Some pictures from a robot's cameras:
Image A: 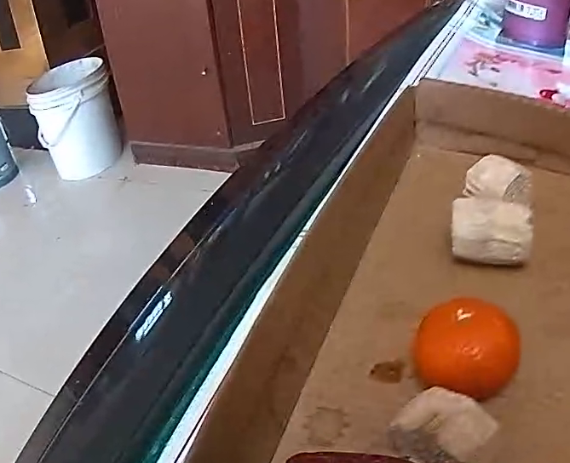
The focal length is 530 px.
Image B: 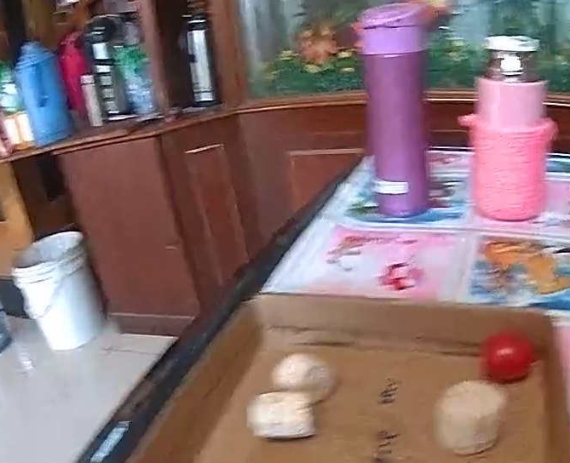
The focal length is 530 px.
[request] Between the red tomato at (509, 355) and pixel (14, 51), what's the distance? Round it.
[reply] 2.18m
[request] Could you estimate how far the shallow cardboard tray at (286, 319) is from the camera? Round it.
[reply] 0.36m
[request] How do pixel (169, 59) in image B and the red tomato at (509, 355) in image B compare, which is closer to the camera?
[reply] the red tomato at (509, 355) in image B
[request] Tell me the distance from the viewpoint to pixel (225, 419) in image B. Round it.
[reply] 0.31m
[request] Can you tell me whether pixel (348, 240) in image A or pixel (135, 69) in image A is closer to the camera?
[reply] pixel (348, 240) in image A
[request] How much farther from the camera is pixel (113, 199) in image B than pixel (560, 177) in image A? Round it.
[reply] 1.40m
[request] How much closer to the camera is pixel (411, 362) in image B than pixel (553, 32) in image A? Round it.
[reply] 0.09m
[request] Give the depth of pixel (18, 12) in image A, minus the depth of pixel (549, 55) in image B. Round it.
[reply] 0.45m
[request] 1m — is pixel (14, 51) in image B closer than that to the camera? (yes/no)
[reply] no
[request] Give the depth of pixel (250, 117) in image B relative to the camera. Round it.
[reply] 1.54m
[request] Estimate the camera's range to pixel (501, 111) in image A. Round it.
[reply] 0.25m
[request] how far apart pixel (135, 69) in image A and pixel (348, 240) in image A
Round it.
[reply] 1.56m
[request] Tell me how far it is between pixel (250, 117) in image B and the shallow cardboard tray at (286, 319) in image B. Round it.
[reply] 1.24m
